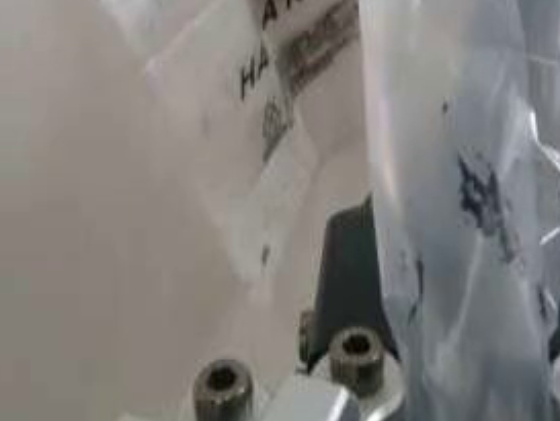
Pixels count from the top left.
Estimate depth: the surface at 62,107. Estimated at 46.4 cm.
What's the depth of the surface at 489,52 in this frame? 9.4 cm.
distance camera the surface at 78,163 The depth is 48.1 cm.
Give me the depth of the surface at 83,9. It's 44.8 cm away.
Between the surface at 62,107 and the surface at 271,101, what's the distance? They're about 13.6 cm apart.
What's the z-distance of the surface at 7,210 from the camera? It's 47.3 cm away.
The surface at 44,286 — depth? That's 50.1 cm.
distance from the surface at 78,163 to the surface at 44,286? Around 7.3 cm, point to point.
